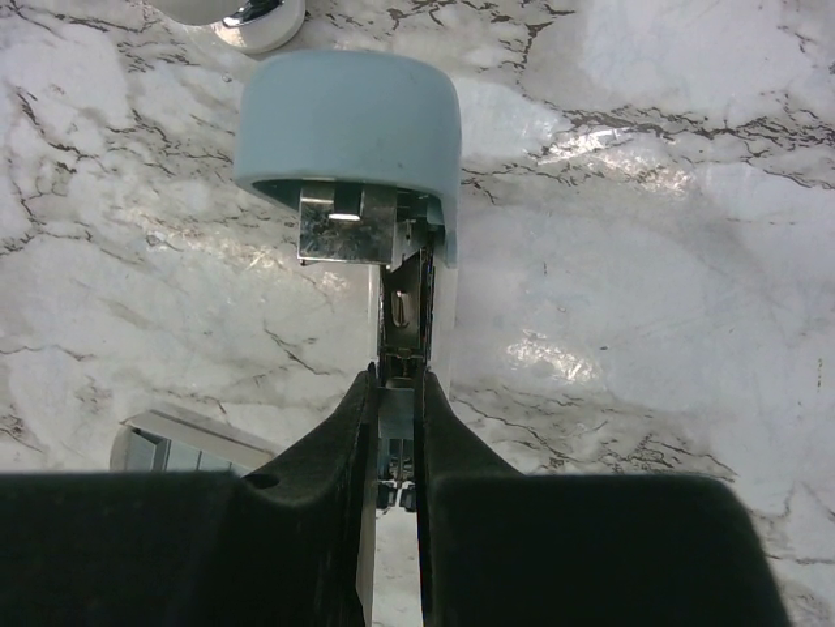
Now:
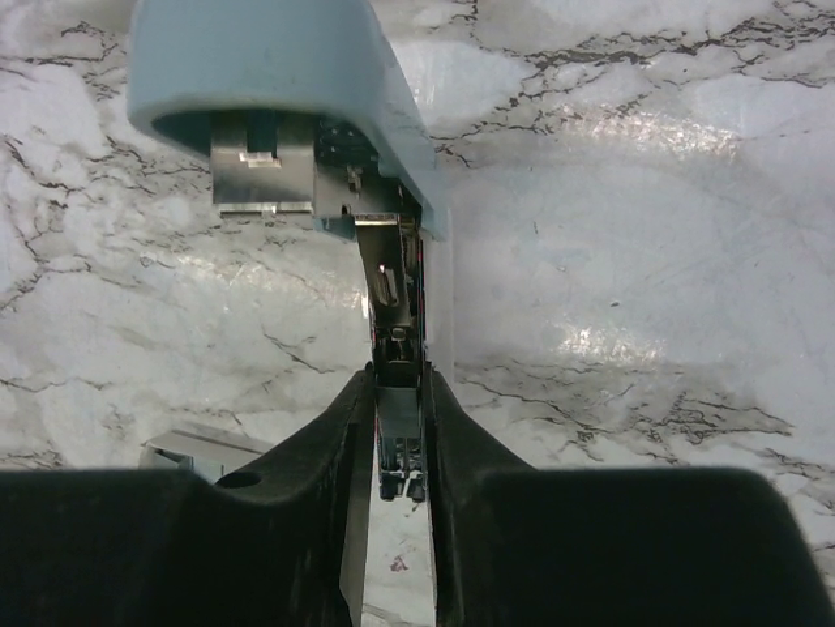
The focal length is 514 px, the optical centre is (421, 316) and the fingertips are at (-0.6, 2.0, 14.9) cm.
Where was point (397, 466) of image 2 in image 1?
[390, 475]
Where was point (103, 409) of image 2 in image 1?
[79, 380]
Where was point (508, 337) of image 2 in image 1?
[501, 364]
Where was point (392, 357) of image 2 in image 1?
[394, 373]
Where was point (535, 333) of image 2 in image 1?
[527, 364]
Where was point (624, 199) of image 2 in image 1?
[628, 255]
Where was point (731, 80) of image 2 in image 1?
[738, 167]
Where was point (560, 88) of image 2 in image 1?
[589, 146]
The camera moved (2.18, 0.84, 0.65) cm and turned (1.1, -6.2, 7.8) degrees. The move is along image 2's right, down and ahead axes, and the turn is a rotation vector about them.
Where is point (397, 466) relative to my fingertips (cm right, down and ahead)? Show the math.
In image 1: (390, 475)
Lens distortion: small
Corrected for the turn = (390, 475) rotated by (-1.1, 6.2, -7.8) degrees = (468, 485)
Disparity in x = 468 − 397 = 71 px
Pixels from centre = 468 − 421 = 47 px
Depth = (focal length × move right − pixels from centre × move ahead) / disparity = (514 × 2.18 − 47 × 0.65) / 71 = (1120.52 − 30.55) / 71 = 1089.97 / 71 = 15.4 cm
Right of the camera = (x − centre x) × depth / focal length = (397 − 421) × 15.4 / 514 = -0.7 cm
Down from the camera = (y − centre y) × depth / focal length = (466 − 316) × 15.4 / 514 = 4.5 cm
Offset = (right, down, depth) − fingertips = (-0.7, 4.5, 15.4) − (-0.6, 2.0, 14.9) = (-0.1, 2.5, 0.5) cm
Would closing now pinch that exact spot? no
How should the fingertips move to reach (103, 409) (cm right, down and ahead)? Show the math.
In image 1: (79, 380)
Lens distortion: small
Corrected for the turn = (79, 380) rotated by (-1.1, 6.2, -7.8) degrees = (165, 425)
Disparity in x = 165 − 103 = 62 px
Pixels from centre = 165 − 421 = -256 px
Depth = (focal length × move right − pixels from centre × move ahead) / disparity = (514 × 2.18 − (-256) × 0.65) / 62 = (1120.52 − (-166.4)) / 62 = 1286.92 / 62 = 20.8 cm
Right of the camera = (x − centre x) × depth / focal length = (103 − 421) × 20.8 / 514 = -12.9 cm
Down from the camera = (y − centre y) × depth / focal length = (409 − 316) × 20.8 / 514 = 3.8 cm
Offset = (right, down, depth) − fingertips = (-12.9, 3.8, 20.8) − (-0.6, 2.0, 14.9) = (-12.3, 1.8, 5.9) cm
Would closing now pinch that exact spot? no
